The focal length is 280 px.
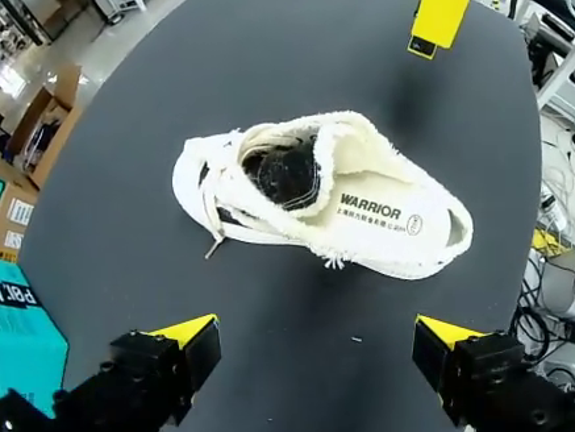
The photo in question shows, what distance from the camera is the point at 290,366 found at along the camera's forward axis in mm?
216

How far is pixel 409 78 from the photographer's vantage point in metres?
0.28

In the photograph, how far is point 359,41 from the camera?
0.32 m

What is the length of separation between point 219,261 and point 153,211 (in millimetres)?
101

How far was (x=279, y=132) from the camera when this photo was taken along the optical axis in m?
0.19

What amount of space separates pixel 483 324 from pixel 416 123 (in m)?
0.22

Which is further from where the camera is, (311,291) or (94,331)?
(94,331)

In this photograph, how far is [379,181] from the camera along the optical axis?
0.21m

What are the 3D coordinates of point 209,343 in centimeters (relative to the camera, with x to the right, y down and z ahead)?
(-3.1, 4.8, 9.6)

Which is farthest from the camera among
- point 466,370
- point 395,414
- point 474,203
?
point 474,203

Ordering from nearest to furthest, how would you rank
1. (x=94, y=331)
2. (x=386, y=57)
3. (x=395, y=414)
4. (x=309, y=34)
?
(x=395, y=414)
(x=94, y=331)
(x=386, y=57)
(x=309, y=34)

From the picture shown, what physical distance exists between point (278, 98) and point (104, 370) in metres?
0.30

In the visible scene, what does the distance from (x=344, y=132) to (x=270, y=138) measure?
0.06 m

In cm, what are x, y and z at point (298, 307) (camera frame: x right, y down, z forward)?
(0.8, 7.8, 23.0)

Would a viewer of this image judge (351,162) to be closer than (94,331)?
Yes

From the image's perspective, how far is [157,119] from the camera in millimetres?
327

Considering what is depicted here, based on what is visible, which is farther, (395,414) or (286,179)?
(395,414)

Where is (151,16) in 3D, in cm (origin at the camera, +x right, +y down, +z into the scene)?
(-131.2, -182.3, 185.1)

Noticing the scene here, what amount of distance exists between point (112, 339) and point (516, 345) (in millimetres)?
346

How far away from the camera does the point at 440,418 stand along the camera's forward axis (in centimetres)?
17.6

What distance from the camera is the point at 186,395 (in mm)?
74

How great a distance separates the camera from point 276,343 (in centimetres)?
22.4

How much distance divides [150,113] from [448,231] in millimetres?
379
